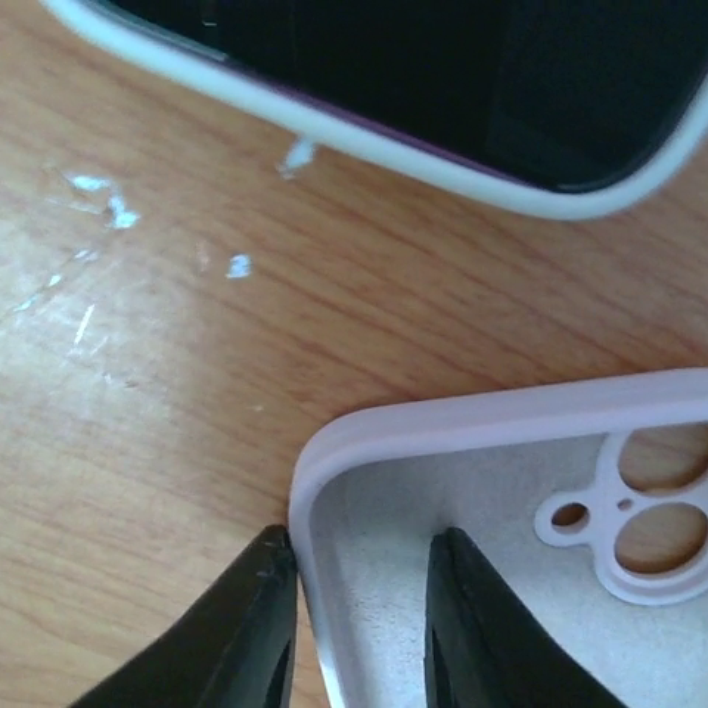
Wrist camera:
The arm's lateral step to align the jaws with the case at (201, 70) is 18 millimetres left.
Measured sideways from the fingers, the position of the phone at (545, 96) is 18 millimetres right.
